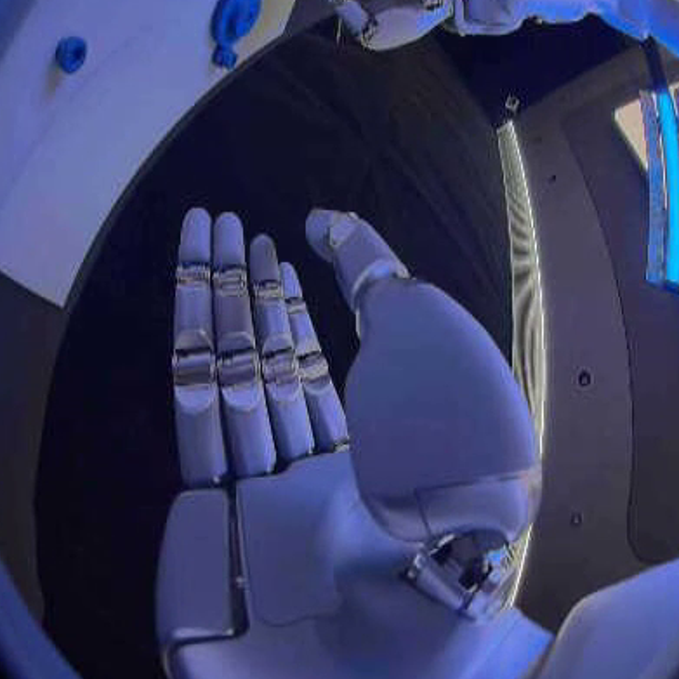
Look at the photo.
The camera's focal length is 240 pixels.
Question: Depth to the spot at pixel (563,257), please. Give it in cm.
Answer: Approx. 120.5 centimeters

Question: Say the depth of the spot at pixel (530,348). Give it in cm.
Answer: Approx. 131.5 centimeters

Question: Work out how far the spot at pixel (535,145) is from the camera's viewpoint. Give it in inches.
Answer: Approx. 57.2 inches

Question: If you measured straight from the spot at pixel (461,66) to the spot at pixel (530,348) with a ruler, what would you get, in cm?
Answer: Approx. 225.7 centimeters

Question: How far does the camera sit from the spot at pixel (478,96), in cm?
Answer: Approx. 167.2 centimeters

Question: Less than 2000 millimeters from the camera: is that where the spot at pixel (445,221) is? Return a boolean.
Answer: True

